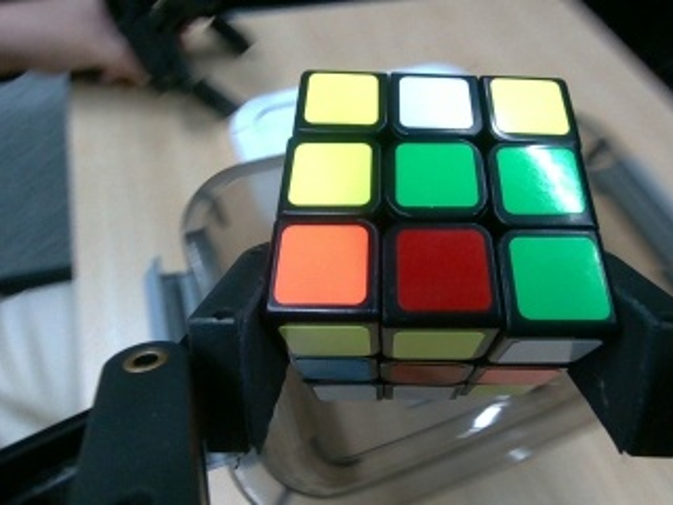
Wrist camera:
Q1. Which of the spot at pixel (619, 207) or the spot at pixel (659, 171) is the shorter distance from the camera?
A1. The spot at pixel (619, 207)

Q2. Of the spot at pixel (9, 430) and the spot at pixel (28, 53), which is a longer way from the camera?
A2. The spot at pixel (28, 53)

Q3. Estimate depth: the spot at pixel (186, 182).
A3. About 38.5 cm

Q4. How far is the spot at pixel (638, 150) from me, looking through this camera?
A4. About 42.7 cm

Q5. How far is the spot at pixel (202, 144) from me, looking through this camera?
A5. About 40.7 cm

